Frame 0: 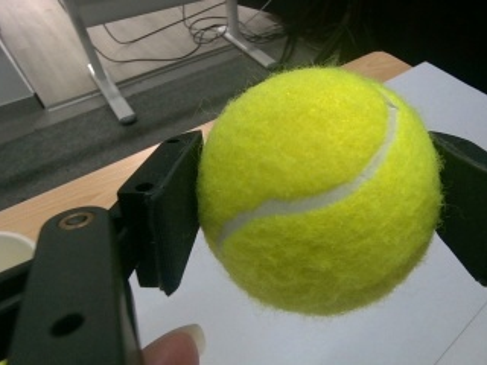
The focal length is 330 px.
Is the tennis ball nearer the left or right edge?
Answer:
right
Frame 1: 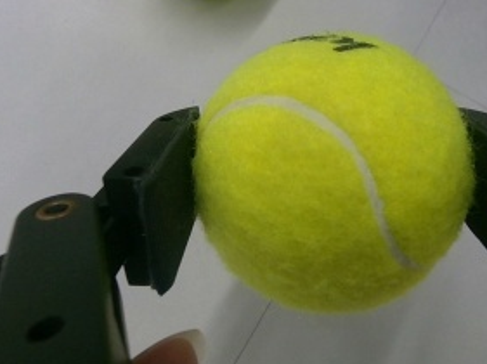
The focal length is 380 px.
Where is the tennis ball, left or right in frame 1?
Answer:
right
